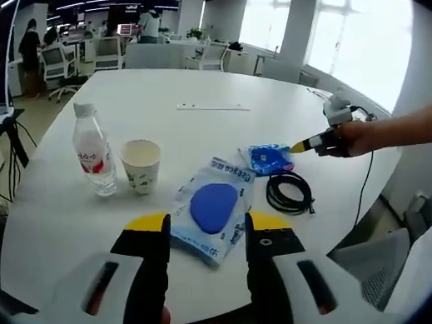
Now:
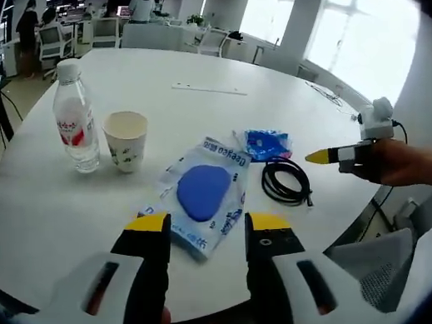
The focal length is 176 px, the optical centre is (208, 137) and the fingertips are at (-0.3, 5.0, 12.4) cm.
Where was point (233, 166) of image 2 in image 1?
[239, 183]
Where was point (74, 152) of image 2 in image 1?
[94, 178]
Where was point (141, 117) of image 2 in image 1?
[154, 145]
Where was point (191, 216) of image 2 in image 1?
[204, 230]
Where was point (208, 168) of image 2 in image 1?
[217, 186]
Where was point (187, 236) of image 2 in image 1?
[201, 247]
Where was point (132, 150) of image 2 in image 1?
[148, 175]
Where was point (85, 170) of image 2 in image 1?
[104, 193]
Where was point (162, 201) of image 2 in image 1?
[177, 218]
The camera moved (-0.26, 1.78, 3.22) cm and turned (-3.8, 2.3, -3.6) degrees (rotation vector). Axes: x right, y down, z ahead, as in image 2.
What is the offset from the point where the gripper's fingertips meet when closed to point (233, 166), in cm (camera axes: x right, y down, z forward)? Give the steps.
Match in image 1: (239, 183)
Lens distortion: small
With the camera's turn undone = (239, 183) rotated by (3.8, -2.3, 3.6) degrees = (229, 172)
Parallax in y = 172 - 166 = 6 px, too small to triangulate
Depth by eye ≈ 31.6 cm
Right of the camera = (x - centre x) × depth / focal length = (233 - 208) × 31.6 / 176 = 4.5 cm
Down from the camera = (y - centre y) × depth / focal length = (166 - 137) × 31.6 / 176 = 5.2 cm
Offset = (right, down, depth) - fingertips = (4.5, 5.2, 31.6) - (-0.3, 5.0, 12.4) = (4.8, 0.2, 19.2) cm
Would the fingertips close on that exact spot? no
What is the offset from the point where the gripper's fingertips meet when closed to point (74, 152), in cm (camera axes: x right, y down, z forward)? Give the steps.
Match in image 1: (94, 178)
Lens distortion: too large to triangulate
Depth by eye ≈ 19.7 cm
Right of the camera ≈ -19.1 cm
Down from the camera ≈ 2.0 cm
Offset = (right, down, depth) - fingertips = (-19.1, 2.0, 19.7) - (-0.3, 5.0, 12.4) = (-18.8, -3.0, 7.3) cm
Would the fingertips close on that exact spot? no
